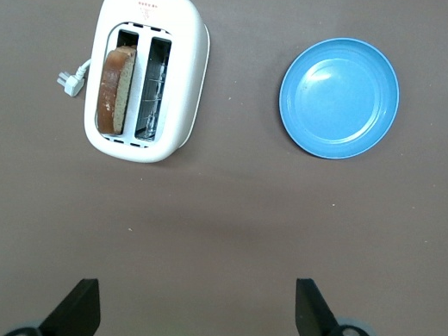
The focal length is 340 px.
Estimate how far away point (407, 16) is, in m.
0.55
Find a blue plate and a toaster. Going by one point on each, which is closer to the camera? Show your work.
Blue plate: pixel (339, 102), depth ≈ 56.4 cm
Toaster: pixel (146, 17), depth ≈ 40.0 cm
Depths: 40.0 < 56.4
Closer: toaster
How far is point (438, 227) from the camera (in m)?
0.61
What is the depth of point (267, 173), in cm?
59.9
